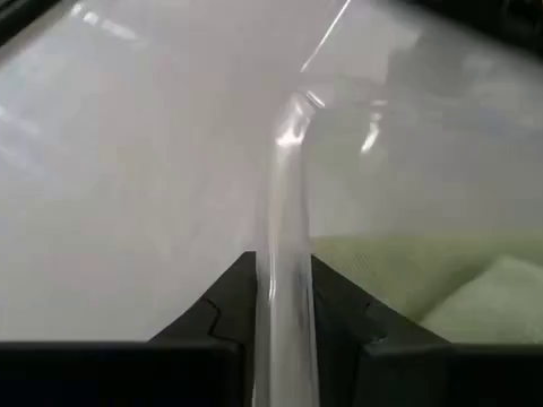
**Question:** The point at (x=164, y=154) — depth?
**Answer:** Approx. 28.3 cm

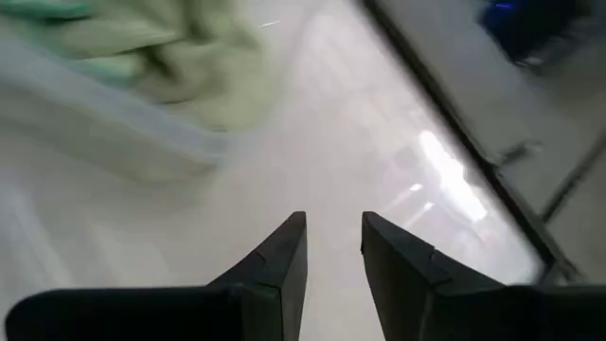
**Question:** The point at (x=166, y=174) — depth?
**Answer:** Approx. 25.4 cm

